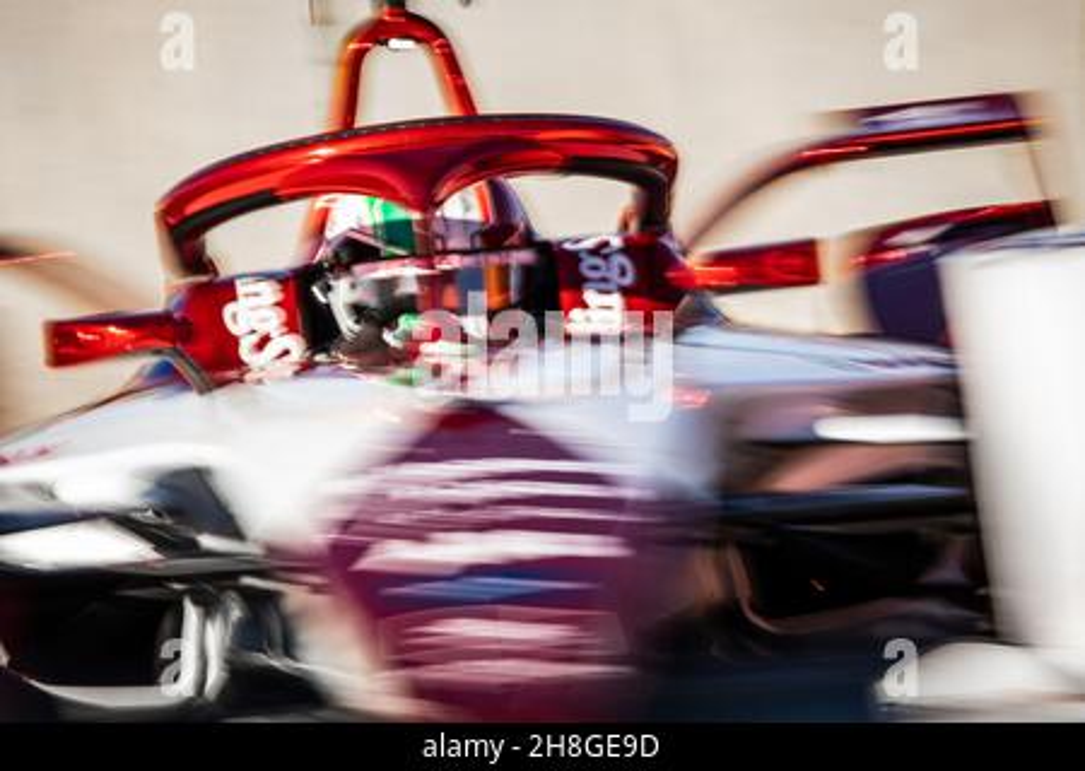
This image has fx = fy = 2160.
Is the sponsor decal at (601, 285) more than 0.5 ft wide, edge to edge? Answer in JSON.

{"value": false}

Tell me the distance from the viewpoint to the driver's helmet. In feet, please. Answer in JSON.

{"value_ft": 9.8}

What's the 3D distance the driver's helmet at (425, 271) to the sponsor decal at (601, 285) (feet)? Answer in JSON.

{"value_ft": 0.8}

